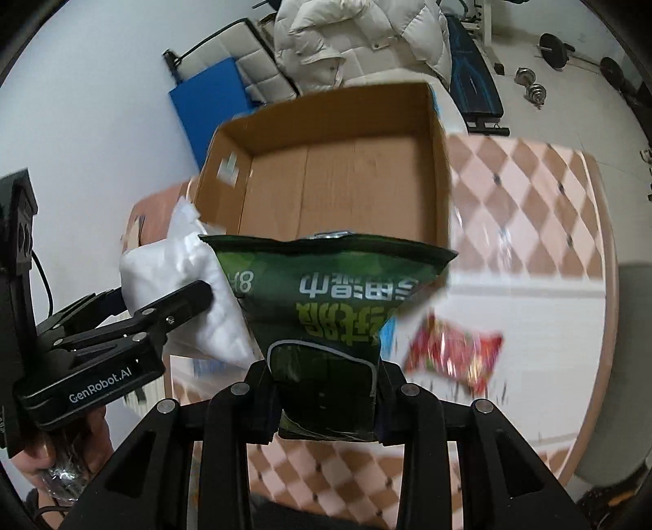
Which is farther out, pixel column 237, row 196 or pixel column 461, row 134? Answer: pixel column 237, row 196
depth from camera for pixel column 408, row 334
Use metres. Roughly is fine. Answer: 0.32
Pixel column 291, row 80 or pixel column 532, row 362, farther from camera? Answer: pixel column 291, row 80
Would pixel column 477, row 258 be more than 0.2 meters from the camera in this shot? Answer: Yes
